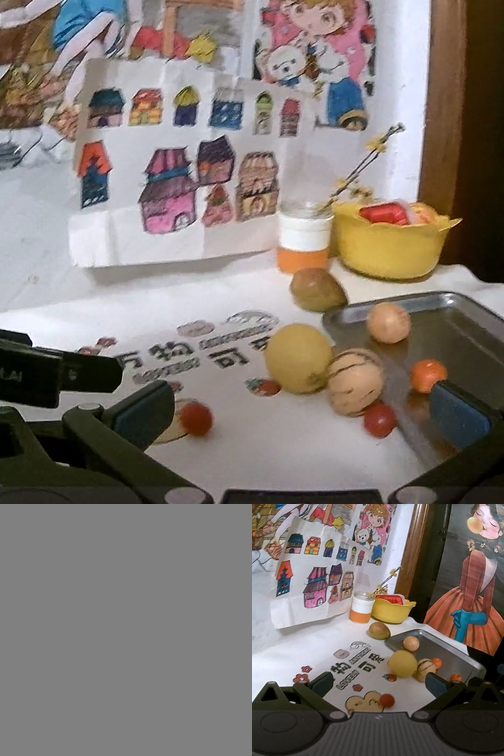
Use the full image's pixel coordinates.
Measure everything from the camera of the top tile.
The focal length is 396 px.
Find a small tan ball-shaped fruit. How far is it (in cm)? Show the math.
Position in the image: (388, 323)
Edge pixels: (366, 323), (410, 323)
Size in pixels = 410 - 366 = 44 px
Physical size ~ 4.8 cm
Distance = focal length * physical size / size in pixels = 396 * 4.8 / 44 = 43.2 cm
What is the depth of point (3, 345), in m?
0.11
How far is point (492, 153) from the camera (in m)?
0.73
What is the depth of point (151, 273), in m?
0.51
